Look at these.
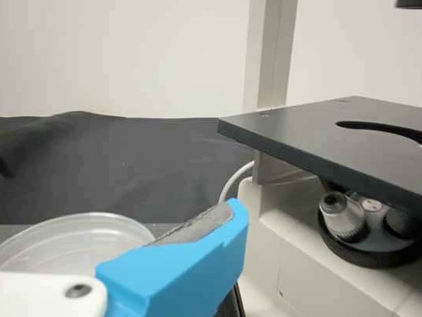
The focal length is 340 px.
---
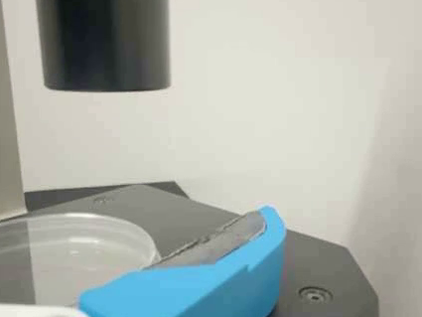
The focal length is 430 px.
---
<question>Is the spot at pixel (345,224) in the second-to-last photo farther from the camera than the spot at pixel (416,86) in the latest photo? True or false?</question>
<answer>false</answer>
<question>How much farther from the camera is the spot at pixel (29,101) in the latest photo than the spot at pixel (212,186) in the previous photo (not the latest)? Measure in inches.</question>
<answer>7.4</answer>
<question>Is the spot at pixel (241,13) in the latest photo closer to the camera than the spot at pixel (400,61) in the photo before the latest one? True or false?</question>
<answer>true</answer>
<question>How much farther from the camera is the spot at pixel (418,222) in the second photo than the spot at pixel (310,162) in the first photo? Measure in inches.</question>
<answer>15.8</answer>
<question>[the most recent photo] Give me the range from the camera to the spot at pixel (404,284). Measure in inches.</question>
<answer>24.2</answer>
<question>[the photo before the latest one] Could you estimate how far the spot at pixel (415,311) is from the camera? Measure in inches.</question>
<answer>7.7</answer>
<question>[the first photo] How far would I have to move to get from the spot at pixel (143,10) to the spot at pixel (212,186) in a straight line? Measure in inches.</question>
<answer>21.4</answer>
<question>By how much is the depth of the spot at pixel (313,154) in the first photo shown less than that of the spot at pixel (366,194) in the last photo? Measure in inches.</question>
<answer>16.5</answer>
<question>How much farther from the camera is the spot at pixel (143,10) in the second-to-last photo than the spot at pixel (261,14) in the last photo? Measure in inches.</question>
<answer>10.4</answer>
